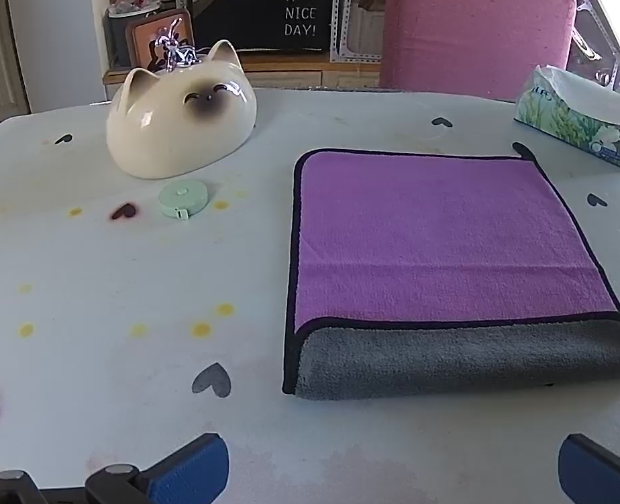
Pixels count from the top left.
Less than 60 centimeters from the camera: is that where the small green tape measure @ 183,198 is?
yes

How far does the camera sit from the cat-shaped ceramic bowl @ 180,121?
roughly 48.6 centimeters

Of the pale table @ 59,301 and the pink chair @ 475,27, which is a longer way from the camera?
the pink chair

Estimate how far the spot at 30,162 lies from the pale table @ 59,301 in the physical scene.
roughly 27.4 centimeters

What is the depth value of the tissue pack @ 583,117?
roughly 55.6 centimeters

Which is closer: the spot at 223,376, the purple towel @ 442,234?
the spot at 223,376

